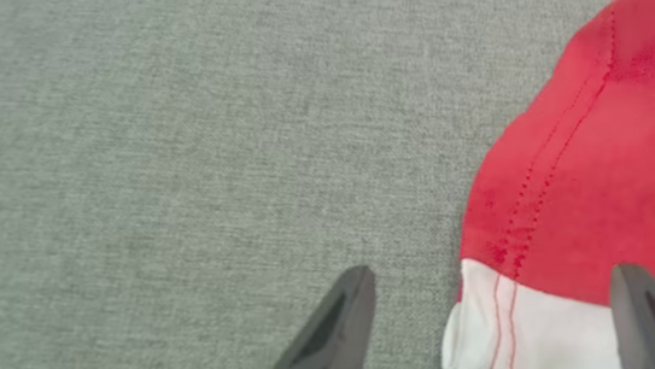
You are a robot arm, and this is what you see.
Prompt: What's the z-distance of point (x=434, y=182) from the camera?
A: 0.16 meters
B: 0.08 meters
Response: A: 0.16 meters

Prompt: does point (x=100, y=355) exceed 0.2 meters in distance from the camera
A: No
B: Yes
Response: A: No

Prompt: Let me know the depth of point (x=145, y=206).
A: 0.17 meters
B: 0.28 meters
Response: A: 0.17 meters

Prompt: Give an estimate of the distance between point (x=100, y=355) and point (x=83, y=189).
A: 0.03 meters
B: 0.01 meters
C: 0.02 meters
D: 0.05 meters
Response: D: 0.05 meters

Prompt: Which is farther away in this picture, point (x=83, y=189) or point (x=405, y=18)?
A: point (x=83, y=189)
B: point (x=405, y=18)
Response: B: point (x=405, y=18)

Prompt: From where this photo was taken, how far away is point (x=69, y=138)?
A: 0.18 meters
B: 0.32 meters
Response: A: 0.18 meters

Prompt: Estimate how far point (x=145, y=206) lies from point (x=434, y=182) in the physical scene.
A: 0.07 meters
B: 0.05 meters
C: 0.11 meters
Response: A: 0.07 meters

